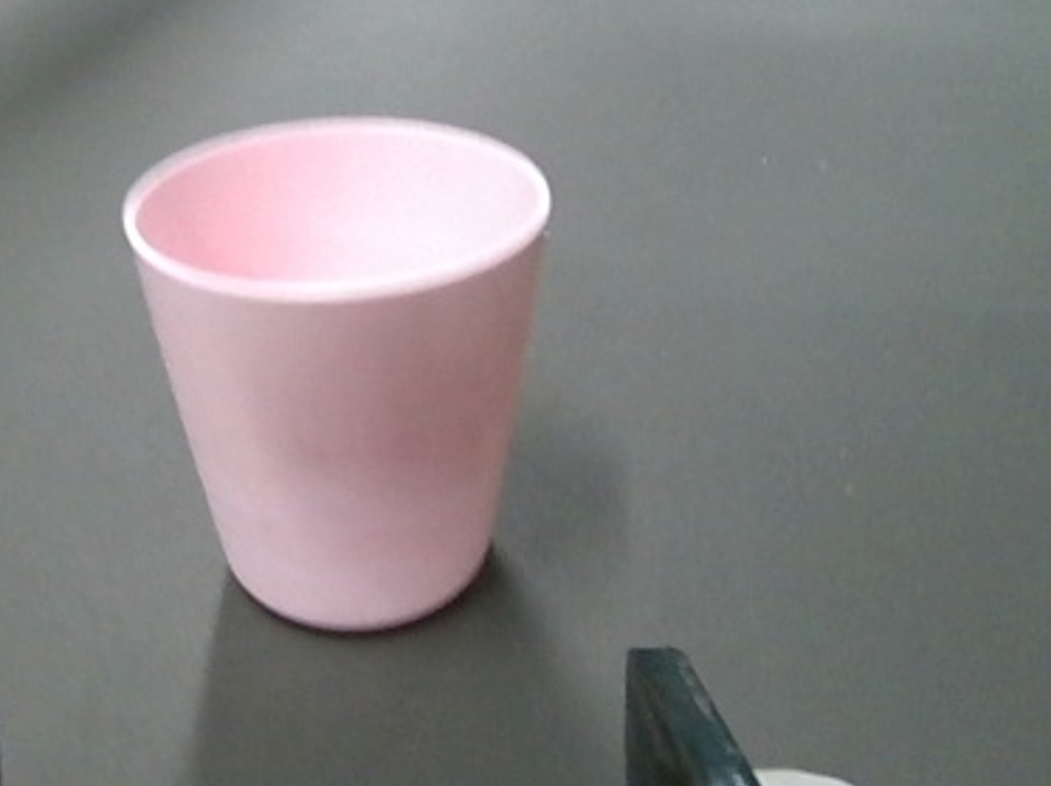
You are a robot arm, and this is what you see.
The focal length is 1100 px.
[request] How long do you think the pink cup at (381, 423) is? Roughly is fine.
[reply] about 0.10 metres
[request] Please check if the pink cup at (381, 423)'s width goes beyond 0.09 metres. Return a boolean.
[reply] false
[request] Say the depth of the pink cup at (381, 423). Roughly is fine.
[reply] about 0.18 metres
